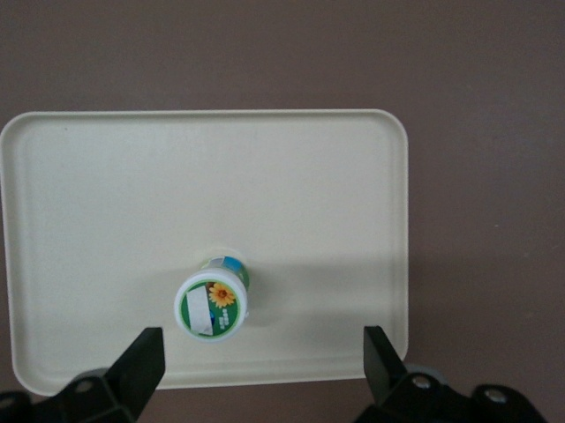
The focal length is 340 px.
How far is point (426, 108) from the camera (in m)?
0.34
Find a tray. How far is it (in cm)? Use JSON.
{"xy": [106, 176], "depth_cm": 32.4}
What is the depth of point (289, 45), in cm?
33.1
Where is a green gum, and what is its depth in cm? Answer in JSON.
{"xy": [213, 306], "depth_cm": 25.7}
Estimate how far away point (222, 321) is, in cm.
25.8
